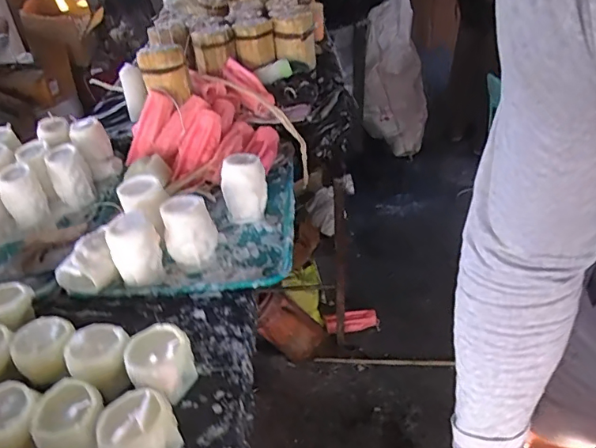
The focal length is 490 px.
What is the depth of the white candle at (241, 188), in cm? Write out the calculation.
Endpoints: (239, 153), (249, 223)
Real size ≈ 11.7 cm
Apparent size = sqrt((249 - 239)^2 + (223 - 153)^2) = 71 px
Depth = focal length * real size / apparent size = 490 * 11.7 / 71 = 80.7 cm
